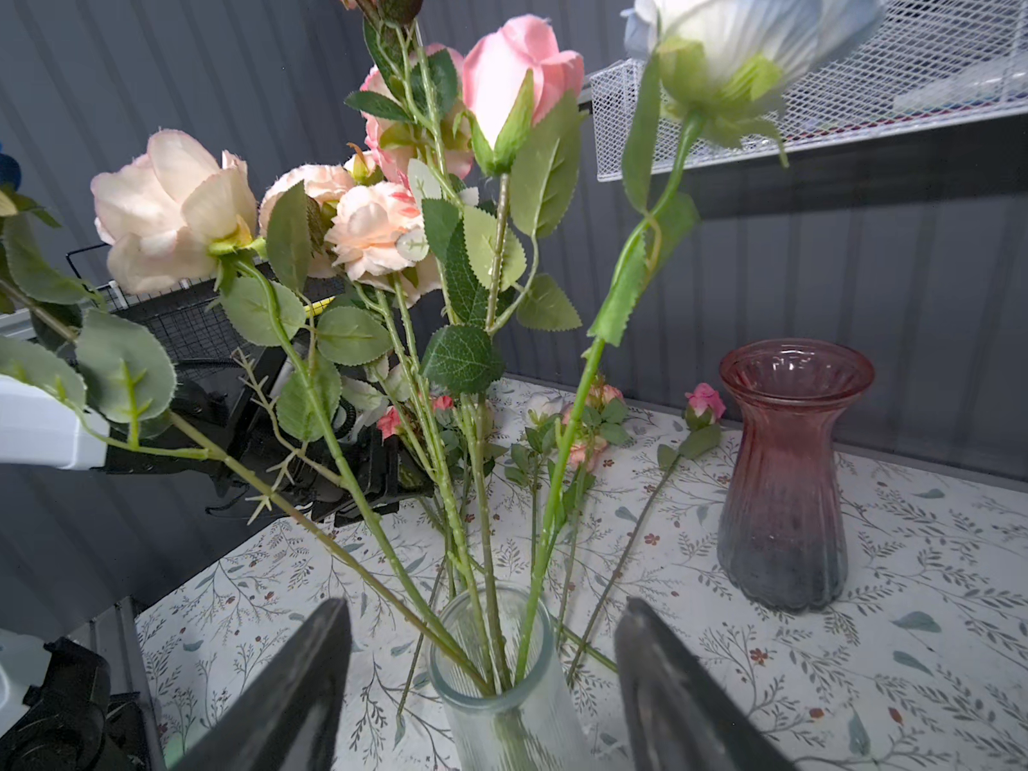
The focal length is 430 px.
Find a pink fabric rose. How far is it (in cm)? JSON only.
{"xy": [522, 49], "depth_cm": 18.7}
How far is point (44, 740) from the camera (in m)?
0.316
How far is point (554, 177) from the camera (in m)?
0.204
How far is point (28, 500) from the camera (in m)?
0.546
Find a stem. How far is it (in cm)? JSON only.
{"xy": [616, 574], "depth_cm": 46.3}
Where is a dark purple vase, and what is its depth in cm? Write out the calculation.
Pixel: (791, 381)
Endpoints: (764, 604), (801, 339)
Apparent span = √((801 − 764)² + (604 − 339)²) = 268 px
Real span ≈ 22.4 cm
Depth = focal length × real span / apparent span = 430 × 22.4 / 268 = 35.9 cm
